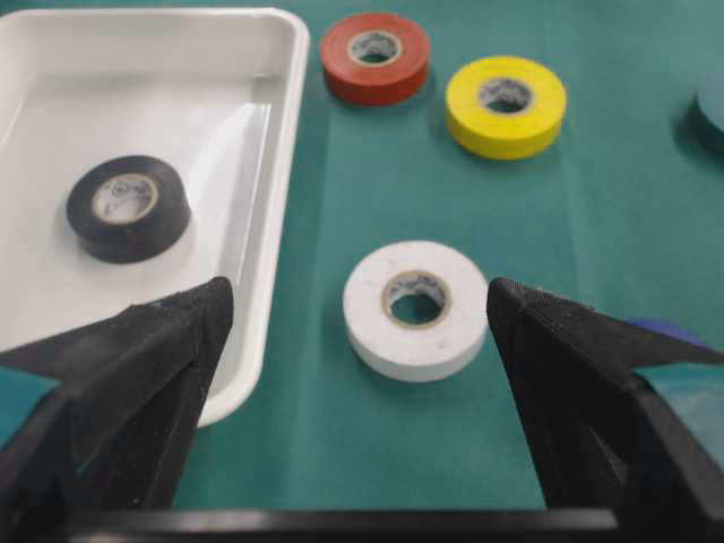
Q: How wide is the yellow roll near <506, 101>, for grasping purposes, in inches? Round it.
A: 3 inches
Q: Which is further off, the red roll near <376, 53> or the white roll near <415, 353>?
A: the red roll
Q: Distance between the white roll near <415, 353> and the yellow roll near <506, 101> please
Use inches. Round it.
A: 8 inches
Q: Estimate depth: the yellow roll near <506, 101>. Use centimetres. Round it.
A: 48 centimetres
